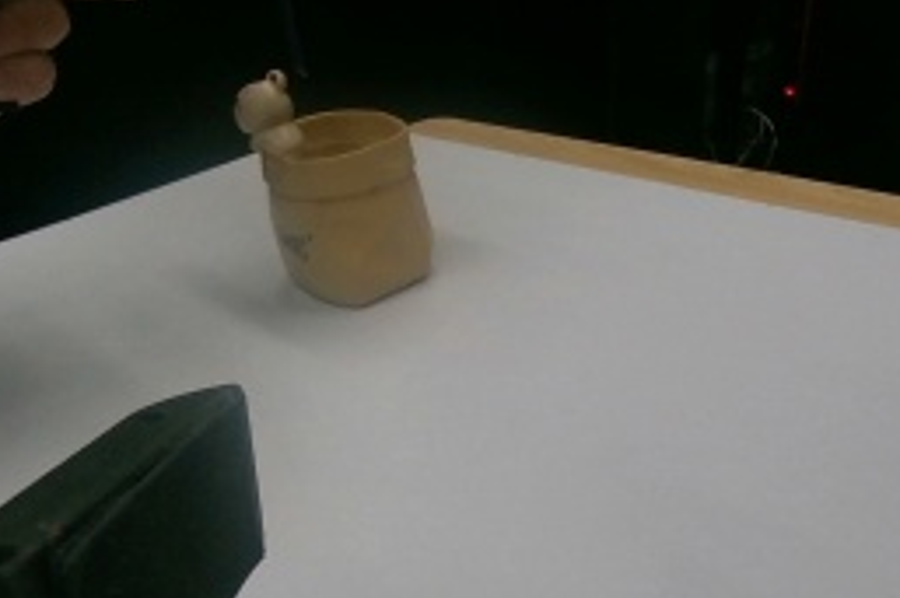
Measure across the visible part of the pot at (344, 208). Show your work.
True span ≈ 7.2 cm
Edges: (271, 204), (414, 157)
Span in the image = √((414 − 271)² + (204 − 157)²) = 151 px
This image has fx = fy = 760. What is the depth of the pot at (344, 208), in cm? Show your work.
Distance from the camera = focal length × true span / span in the image = 760 × 7.2 / 151 = 36.2 cm
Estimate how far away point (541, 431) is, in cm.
28.1
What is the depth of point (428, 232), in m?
0.39
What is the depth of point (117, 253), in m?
0.46
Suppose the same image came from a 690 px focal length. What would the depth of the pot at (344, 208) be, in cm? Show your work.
Distance from the camera = focal length × true span / span in the image = 690 × 7.2 / 151 = 32.9 cm
